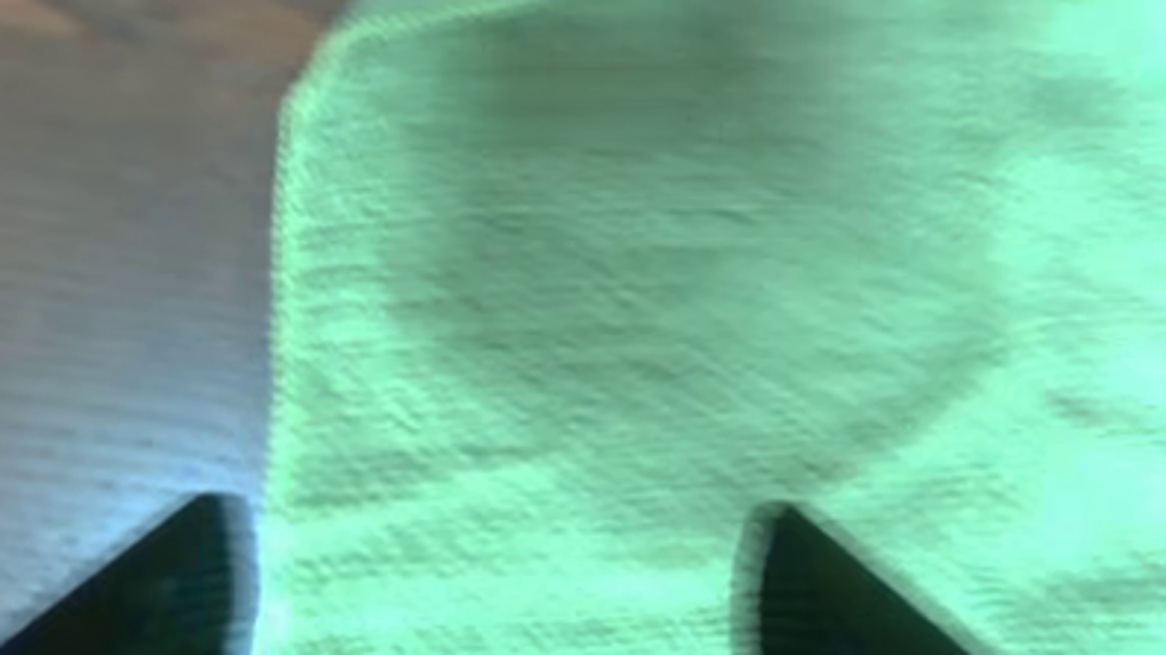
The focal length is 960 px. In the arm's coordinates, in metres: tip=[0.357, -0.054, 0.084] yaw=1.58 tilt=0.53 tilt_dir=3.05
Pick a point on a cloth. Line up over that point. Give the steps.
Cloth: at (850, 160)
Going straight down, the gripper lands at: (455, 411)
Error right in the image ≈ 0.079 m
Error up in the image ≈ 0.050 m
Image right, in the arm's axes = (cos(yaw), sin(yaw)) = (cos(1.58), sin(1.58)) = (-0.009, 1.000)
Image up, in the arm's axes = (-sin(yaw), cos(yaw)) = (-1.000, -0.009)
Move = error right × image right + error up × image up = 0.079 × (-0.009, 1.000) + 0.050 × (-1.000, -0.009) = (-0.051, 0.079) m
Target = tip + move = (0.357, -0.054) + (-0.051, 0.079) = (0.306, 0.025) m
Distance to move = √((-0.051)² + 0.079²) = 0.094 m
Already lined up (within 0.02 m)? 0.094 ≥ 0.02, so no
